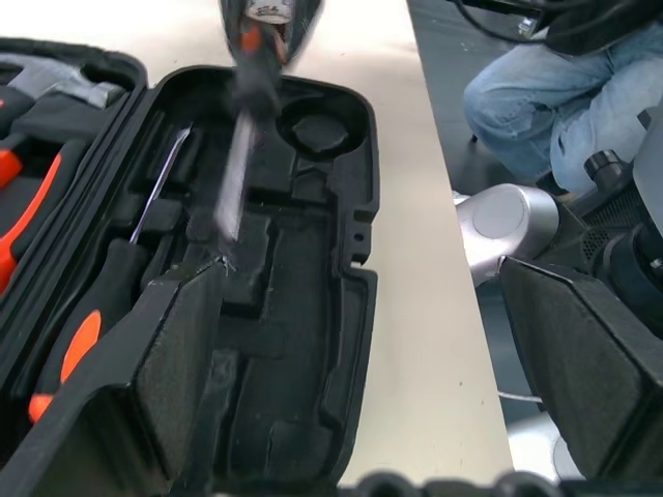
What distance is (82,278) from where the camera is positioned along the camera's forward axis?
0.18 metres

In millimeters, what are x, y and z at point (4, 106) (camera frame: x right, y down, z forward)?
(-190, -84, 234)

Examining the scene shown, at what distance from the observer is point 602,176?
0.52 meters

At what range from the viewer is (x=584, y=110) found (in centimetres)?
86.7

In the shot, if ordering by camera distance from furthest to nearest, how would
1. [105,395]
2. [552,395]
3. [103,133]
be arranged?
1. [103,133]
2. [552,395]
3. [105,395]

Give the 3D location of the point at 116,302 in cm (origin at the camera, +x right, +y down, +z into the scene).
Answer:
(-9.5, 2.3, 17.8)

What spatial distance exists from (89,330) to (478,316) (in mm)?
186

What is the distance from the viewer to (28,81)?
0.25m

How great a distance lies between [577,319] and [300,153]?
196 mm

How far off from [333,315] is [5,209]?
173 mm

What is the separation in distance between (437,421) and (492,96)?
89.6cm

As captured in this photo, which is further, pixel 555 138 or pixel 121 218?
pixel 555 138

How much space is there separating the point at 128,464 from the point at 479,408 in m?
0.17

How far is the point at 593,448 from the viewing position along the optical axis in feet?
0.22

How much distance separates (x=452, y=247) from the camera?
243 millimetres

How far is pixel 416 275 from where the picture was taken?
229mm

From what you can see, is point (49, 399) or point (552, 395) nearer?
point (552, 395)

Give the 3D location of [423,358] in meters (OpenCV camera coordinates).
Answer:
(0.045, 0.054, 0.204)

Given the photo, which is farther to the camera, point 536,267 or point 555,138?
point 555,138

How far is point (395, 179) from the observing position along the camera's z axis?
0.27 m

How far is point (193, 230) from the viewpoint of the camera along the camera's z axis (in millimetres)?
202

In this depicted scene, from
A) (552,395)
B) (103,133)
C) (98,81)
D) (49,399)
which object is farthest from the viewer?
(98,81)

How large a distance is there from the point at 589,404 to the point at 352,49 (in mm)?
344
